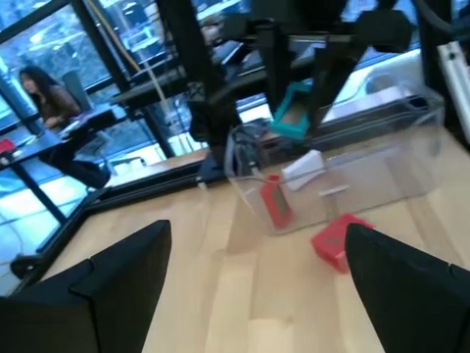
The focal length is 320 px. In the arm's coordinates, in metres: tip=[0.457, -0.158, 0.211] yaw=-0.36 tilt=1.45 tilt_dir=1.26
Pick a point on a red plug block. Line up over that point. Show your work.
Red plug block: pixel (329, 239)
Going straight down, the gripper lands: below the image
Offset right in the image ≈ 0.042 m
Offset up in the image ≈ 0.193 m
Image right, in the arm's axes = (cos(yaw), sin(yaw)) = (cos(-0.36), sin(-0.36)) = (0.936, -0.352)
Image up, in the arm's axes = (-sin(yaw), cos(yaw)) = (0.352, 0.936)
Move = offset right · image right + offset up · image up = 0.042 · (0.936, -0.352) + 0.193 · (0.352, 0.936) = (0.107, 0.166) m
Target = tip + move = (0.457, -0.158) + (0.107, 0.166) = (0.564, 0.008) m
Distance to move = √(0.107² + 0.166²) = 0.197 m
Lined up before moving (within 0.02 m)? 0.197 ≥ 0.02, so no
